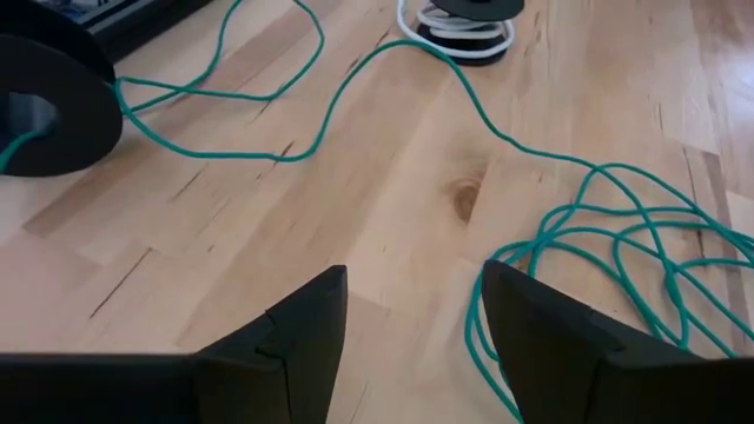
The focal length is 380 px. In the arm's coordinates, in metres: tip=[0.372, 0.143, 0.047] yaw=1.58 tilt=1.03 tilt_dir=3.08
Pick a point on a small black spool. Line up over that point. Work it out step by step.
Small black spool: at (55, 68)
Where the gripper would land: (392, 344)
Offset right in the image ≈ -0.134 m
Offset up in the image ≈ 0.080 m
Image right, in the arm's axes = (cos(yaw), sin(yaw)) = (cos(1.58), sin(1.58)) = (-0.009, 1.000)
Image up, in the arm's axes = (-sin(yaw), cos(yaw)) = (-1.000, -0.009)
Move = offset right · image right + offset up · image up = -0.134 · (-0.009, 1.000) + 0.080 · (-1.000, -0.009) = (-0.079, -0.135) m
New position = tip + move = (0.372, 0.143) + (-0.079, -0.135) = (0.293, 0.008) m
Distance to move = √((-0.079)² + (-0.135)²) = 0.156 m
Lined up before moving (within 0.02 m)? 0.156 ≥ 0.02, so no
